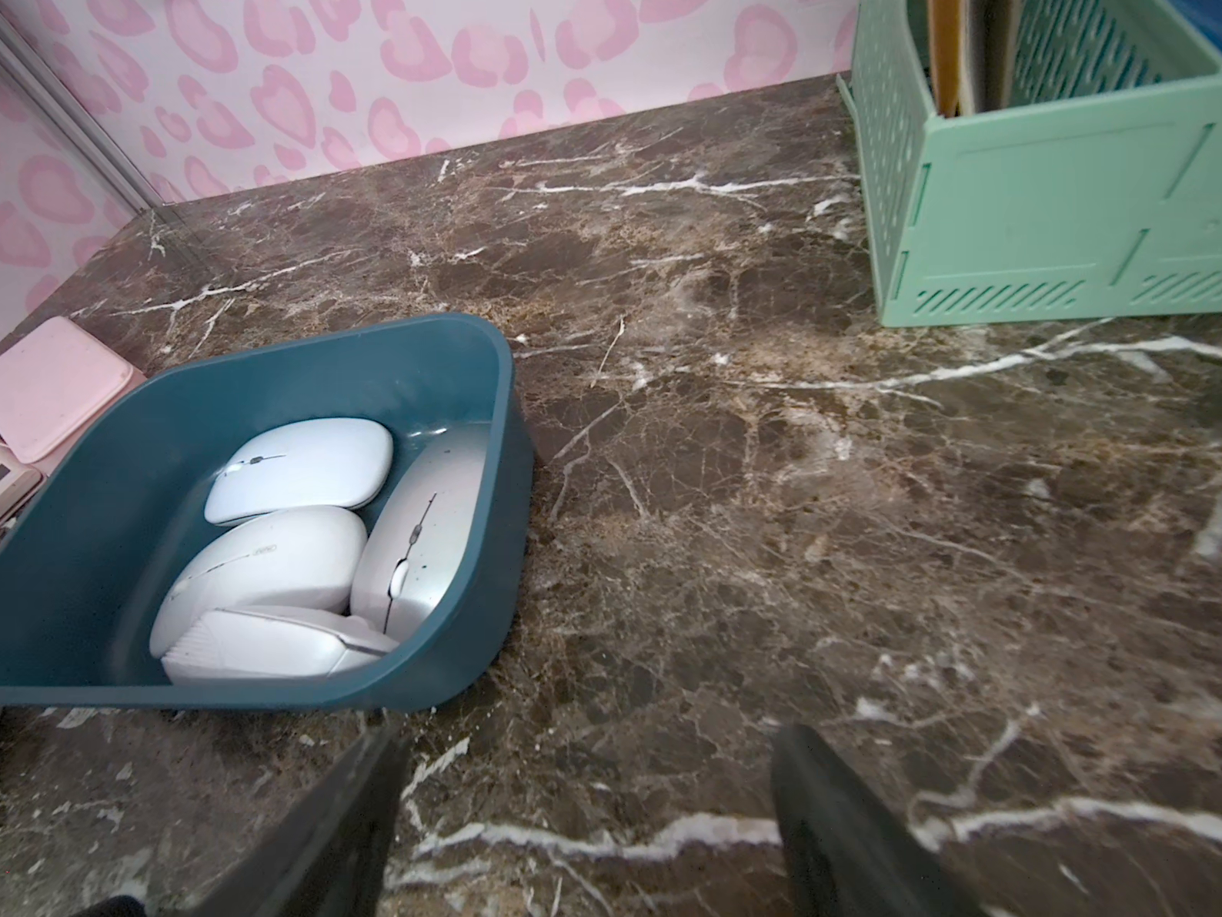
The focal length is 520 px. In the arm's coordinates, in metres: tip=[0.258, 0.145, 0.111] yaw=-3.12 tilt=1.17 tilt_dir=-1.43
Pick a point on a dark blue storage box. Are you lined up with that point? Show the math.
Dark blue storage box: at (85, 520)
Going straight down, the gripper lands at: (662, 829)
Gap right in the picture ≈ -0.282 m
Gap up in the picture ≈ 0.126 m
Picture right, in the arm's axes = (cos(yaw), sin(yaw)) = (cos(-3.12), sin(-3.12)) = (-1.000, -0.022)
Picture up, in the arm's axes = (-sin(yaw), cos(yaw)) = (0.022, -1.000)
Move = gap right × picture right + gap up × picture up = -0.282 × (-1.000, -0.022) + 0.126 × (0.022, -1.000) = (0.285, -0.120) m
Target = tip + move = (0.258, 0.145) + (0.285, -0.120) = (0.543, 0.025) m
Length of the move = √(0.285² + (-0.120)²) = 0.309 m
Lined up (within 0.02 m)? 0.309 ≥ 0.02, so no
